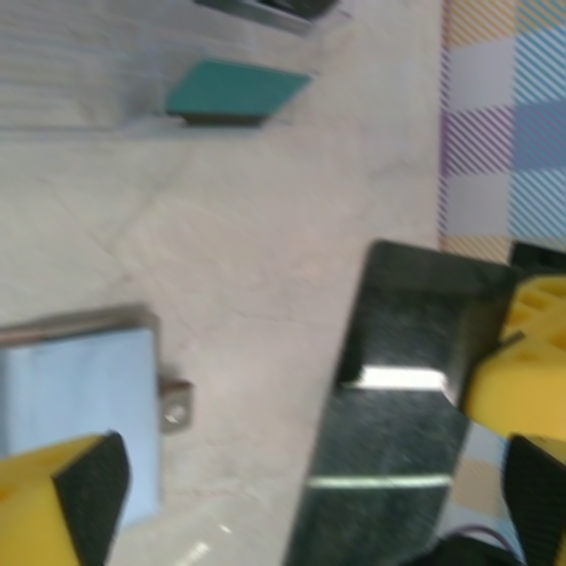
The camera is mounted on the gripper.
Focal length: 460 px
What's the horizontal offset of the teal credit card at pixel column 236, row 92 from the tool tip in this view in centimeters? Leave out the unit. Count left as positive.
3.8

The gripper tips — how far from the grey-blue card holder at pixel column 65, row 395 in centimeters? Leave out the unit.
14.5

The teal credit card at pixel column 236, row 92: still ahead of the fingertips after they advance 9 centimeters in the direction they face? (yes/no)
Yes.

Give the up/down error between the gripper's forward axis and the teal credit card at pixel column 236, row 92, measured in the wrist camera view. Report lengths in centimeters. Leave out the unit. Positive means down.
-5.8

